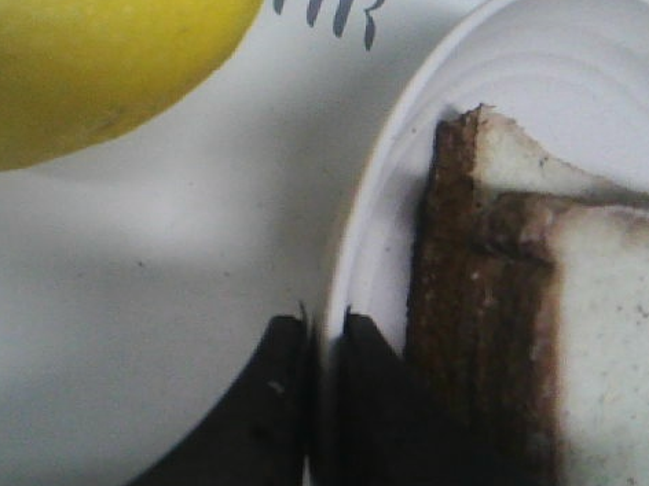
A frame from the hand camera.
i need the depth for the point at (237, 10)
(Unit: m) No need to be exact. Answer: 0.12 meters
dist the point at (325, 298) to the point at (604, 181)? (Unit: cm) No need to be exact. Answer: 10 centimeters
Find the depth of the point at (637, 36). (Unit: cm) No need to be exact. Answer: 19 centimeters
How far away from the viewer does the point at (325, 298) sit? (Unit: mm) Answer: 117 millimeters
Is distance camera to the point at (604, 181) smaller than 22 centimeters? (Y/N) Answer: Y
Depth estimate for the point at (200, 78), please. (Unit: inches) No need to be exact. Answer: 5 inches
